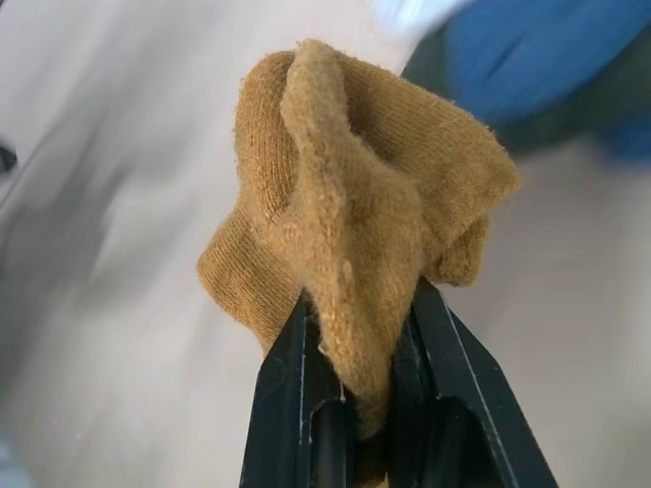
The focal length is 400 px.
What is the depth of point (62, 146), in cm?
34.3
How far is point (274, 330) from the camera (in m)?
0.101
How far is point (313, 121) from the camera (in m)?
0.065
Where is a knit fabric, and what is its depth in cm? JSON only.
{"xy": [371, 182], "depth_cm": 6.6}
